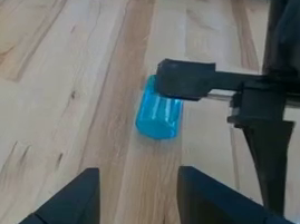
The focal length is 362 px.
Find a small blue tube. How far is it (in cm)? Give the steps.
Pixel: (157, 115)
Opposite edges: (139, 103), (181, 114)
Apparent size = √((181 − 139)² + (114 − 103)²) = 43 px
True size ≈ 3.8 cm
Distance from the camera = focal length × true size ÷ apparent size = 362 × 3.8 ÷ 43 = 32.0 cm
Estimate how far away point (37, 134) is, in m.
0.291
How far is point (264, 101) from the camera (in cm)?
20.2
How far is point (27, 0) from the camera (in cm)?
44.9
